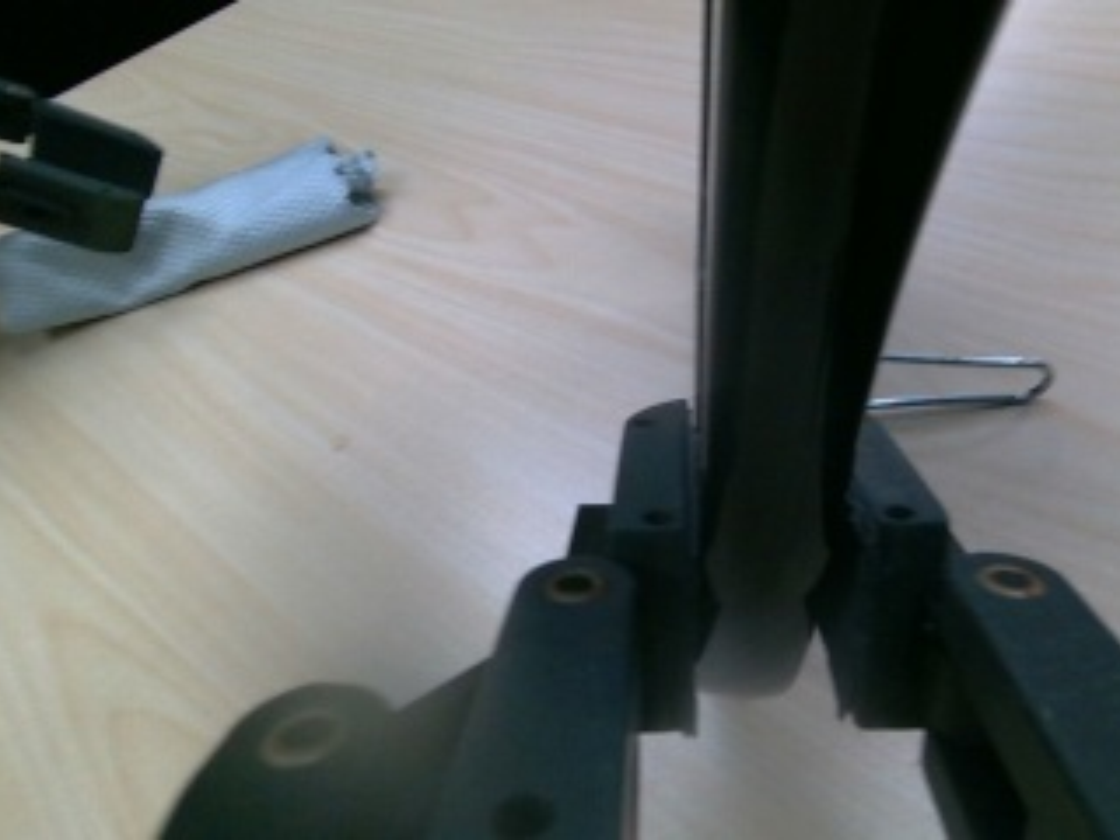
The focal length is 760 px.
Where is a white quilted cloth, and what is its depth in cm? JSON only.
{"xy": [295, 201], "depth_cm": 27.8}
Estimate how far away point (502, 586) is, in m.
0.178
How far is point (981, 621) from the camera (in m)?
0.065
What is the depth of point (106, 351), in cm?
27.0
